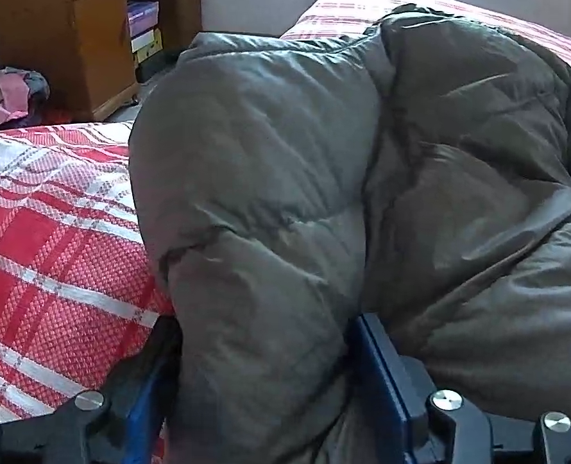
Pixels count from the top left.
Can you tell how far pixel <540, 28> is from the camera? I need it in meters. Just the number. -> 0.991
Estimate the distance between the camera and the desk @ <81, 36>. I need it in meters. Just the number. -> 1.112
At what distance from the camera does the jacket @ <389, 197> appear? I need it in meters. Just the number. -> 0.127
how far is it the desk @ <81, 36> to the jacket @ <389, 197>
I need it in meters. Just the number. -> 1.395
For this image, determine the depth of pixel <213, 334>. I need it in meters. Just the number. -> 0.088
